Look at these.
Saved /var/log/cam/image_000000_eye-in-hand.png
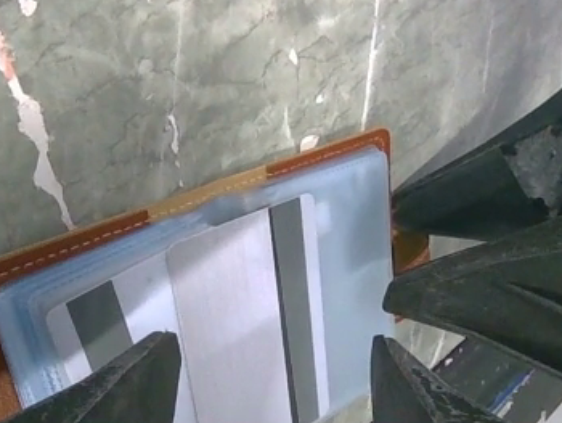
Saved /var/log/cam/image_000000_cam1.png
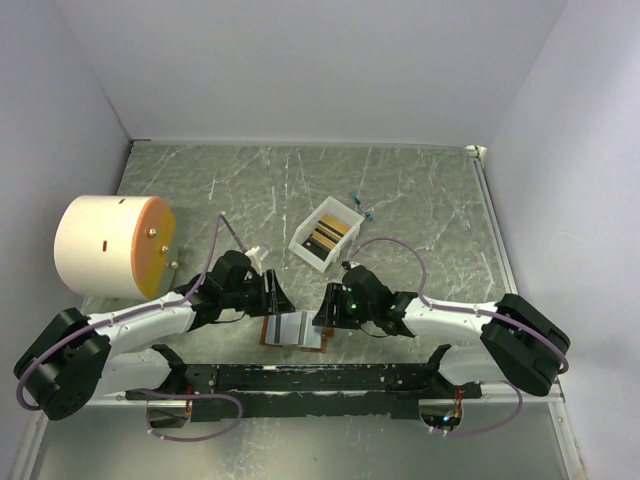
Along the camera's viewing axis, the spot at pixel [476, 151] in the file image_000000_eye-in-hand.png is 22.7 cm out.
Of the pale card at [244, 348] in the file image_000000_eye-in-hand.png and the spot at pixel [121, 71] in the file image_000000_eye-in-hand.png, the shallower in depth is the spot at pixel [121, 71] in the file image_000000_eye-in-hand.png.
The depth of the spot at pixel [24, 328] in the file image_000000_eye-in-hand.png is 14.7 cm.
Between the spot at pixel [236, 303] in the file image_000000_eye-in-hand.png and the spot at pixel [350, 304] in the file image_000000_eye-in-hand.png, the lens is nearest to the spot at pixel [236, 303] in the file image_000000_eye-in-hand.png.
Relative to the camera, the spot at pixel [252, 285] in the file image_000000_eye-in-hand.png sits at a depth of 19.0 cm.
